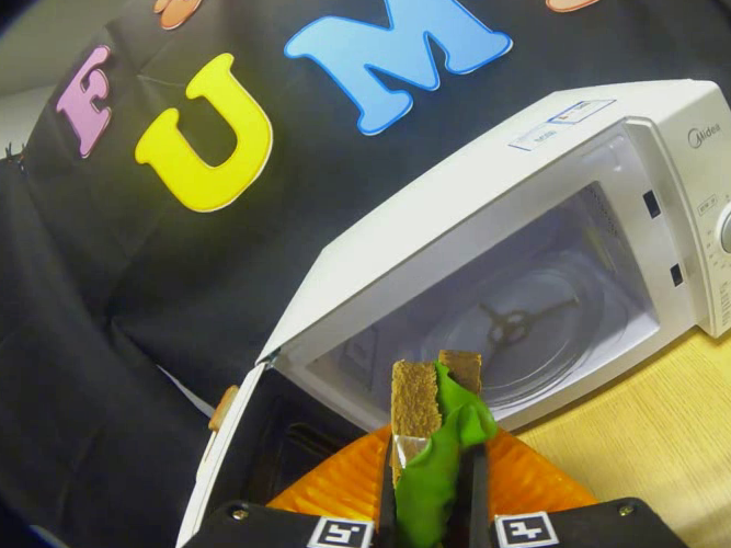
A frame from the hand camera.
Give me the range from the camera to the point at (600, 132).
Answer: Close to 166 mm.
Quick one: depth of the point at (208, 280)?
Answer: The point at (208, 280) sits about 759 mm away.
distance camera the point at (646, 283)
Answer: The camera is 225 mm from the point at (646, 283).
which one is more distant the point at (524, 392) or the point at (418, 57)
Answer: I think the point at (418, 57).
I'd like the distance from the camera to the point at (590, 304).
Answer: Close to 319 mm.
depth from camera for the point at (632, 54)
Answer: The point at (632, 54) sits about 410 mm away.
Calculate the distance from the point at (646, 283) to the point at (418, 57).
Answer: Somewhere around 563 mm.
